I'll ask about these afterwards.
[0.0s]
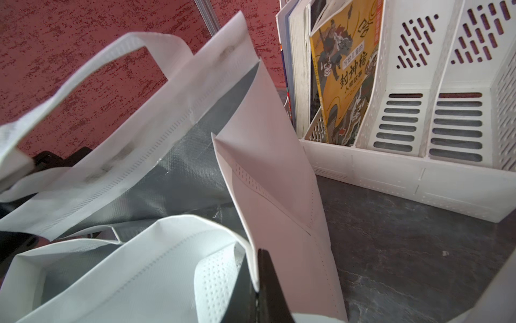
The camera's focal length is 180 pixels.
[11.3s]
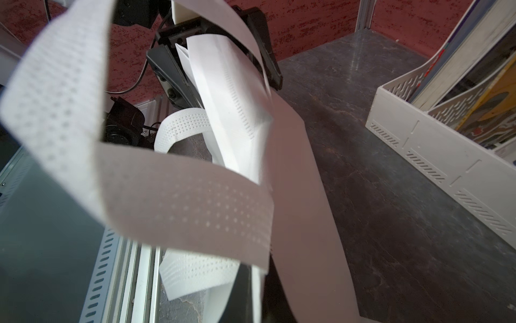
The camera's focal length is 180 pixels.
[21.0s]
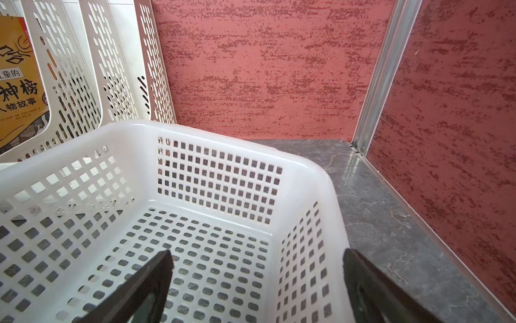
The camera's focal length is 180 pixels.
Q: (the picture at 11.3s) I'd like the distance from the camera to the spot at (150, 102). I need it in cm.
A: 63.7 centimeters.
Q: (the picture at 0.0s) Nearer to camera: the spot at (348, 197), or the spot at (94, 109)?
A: The spot at (348, 197).
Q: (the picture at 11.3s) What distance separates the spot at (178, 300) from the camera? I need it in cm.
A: 27.7 centimeters.
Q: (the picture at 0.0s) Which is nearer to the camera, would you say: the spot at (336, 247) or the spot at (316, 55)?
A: The spot at (316, 55).
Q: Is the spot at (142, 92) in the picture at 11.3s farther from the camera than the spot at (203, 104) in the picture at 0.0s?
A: Yes.
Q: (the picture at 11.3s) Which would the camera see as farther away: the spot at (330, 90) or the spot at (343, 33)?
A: The spot at (343, 33).
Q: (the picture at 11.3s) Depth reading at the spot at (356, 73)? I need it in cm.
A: 48.8 centimeters.
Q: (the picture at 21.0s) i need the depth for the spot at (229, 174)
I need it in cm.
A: 23.0 centimeters.
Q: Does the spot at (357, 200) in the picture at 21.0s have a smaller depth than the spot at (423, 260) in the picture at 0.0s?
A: No.
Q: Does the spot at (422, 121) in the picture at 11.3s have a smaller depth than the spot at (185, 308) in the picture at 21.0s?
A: No.
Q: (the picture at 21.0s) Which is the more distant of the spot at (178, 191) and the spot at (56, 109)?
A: The spot at (56, 109).
